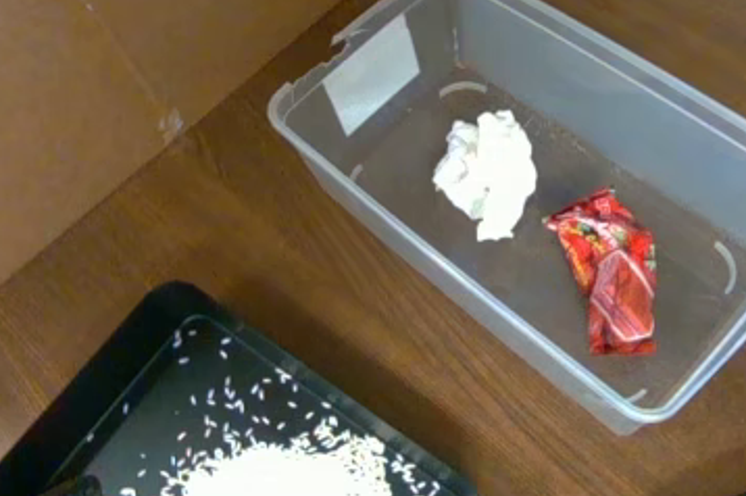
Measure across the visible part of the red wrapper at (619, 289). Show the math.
Actual size ≈ 11.0 cm
Edges: (588, 199), (642, 352)
Size in the image = √((642 - 588)² + (352 - 199)²) = 162 px
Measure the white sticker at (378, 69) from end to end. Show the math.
Actual size ≈ 8.0 cm
Edges: (333, 110), (411, 40)
Size in the image = √((411 - 333)² + (110 - 40)²) = 105 px
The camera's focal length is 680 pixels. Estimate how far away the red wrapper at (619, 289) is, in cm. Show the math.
Distance from the camera = focal length · actual size / size in the image = 680 · 11.0 / 162 = 46.2 cm
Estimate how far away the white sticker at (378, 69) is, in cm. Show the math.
Distance from the camera = focal length · actual size / size in the image = 680 · 8.0 / 105 = 51.8 cm
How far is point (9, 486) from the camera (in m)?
0.42
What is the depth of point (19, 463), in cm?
42.4
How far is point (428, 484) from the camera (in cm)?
41.9
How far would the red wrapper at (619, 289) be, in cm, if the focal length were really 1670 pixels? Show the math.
Distance from the camera = focal length · actual size / size in the image = 1670 · 11.0 / 162 = 113.4 cm
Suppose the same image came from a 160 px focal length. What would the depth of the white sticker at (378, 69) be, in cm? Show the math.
Distance from the camera = focal length · actual size / size in the image = 160 · 8.0 / 105 = 12.2 cm
